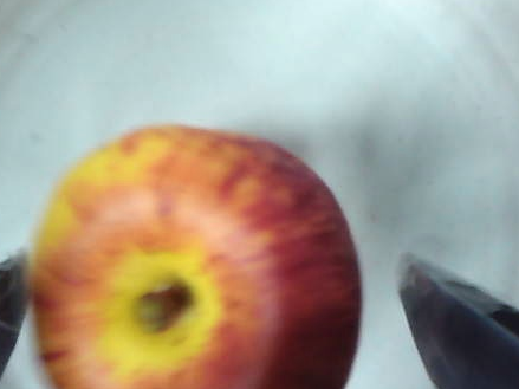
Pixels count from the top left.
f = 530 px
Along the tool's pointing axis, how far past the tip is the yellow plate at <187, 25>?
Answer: Roughly 5.9 cm
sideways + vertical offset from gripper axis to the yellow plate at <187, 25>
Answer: Left: 1.0 cm / up: 5.3 cm
